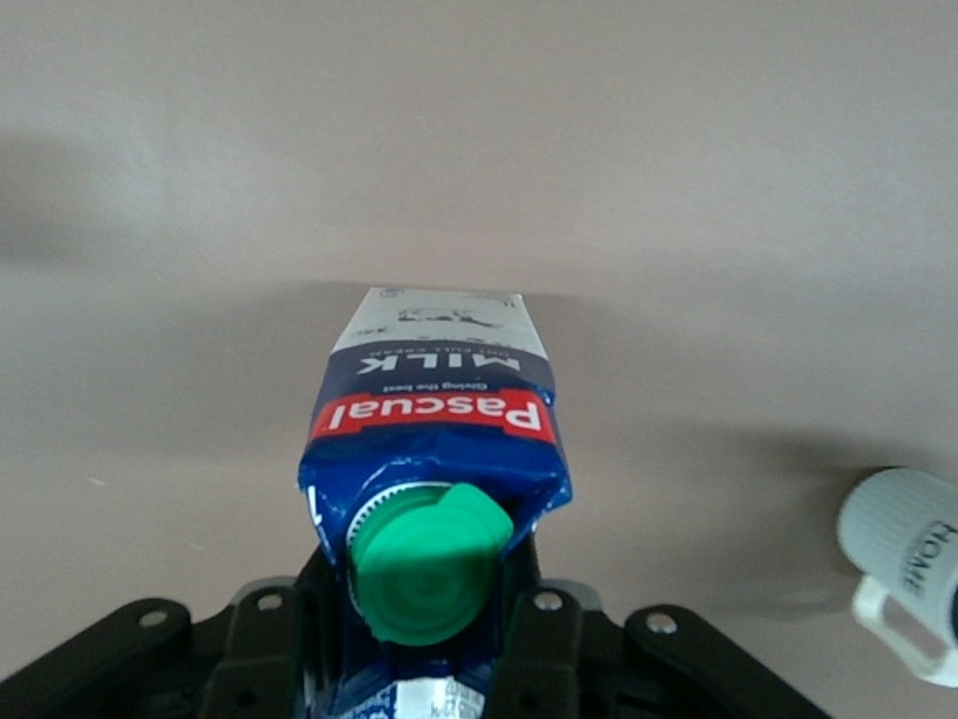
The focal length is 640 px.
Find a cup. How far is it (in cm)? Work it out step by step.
Location: (924, 571)
Endpoints: (914, 470), (914, 673)
Span in pixels = 673 - 470 = 203 px
Physical span: about 11.9 cm
Distance = focal length * physical span / span in pixels = 640 * 11.9 / 203 = 37.5 cm
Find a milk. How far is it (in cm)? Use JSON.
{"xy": [431, 410], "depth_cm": 15.0}
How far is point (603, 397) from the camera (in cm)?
40.4
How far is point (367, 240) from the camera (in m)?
0.383
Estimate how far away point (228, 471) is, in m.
0.404
